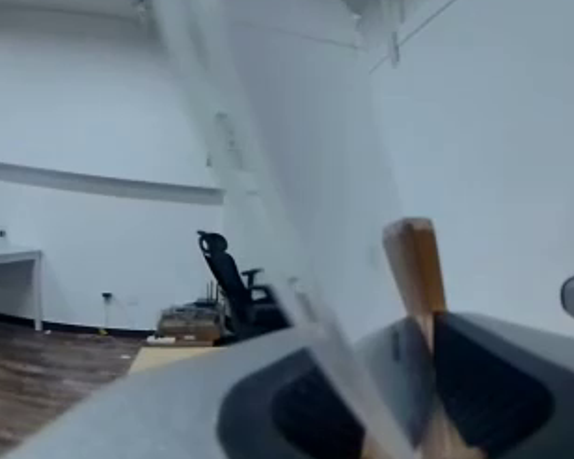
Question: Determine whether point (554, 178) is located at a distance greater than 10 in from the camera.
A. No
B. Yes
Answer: B. Yes

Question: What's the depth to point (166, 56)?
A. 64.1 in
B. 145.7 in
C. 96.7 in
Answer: C. 96.7 in

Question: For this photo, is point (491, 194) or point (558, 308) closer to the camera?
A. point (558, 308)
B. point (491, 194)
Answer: A. point (558, 308)

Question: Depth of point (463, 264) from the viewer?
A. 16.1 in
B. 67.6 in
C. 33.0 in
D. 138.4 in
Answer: C. 33.0 in

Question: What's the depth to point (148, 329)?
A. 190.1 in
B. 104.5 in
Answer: B. 104.5 in

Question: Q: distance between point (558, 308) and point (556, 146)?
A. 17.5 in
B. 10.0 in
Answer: A. 17.5 in

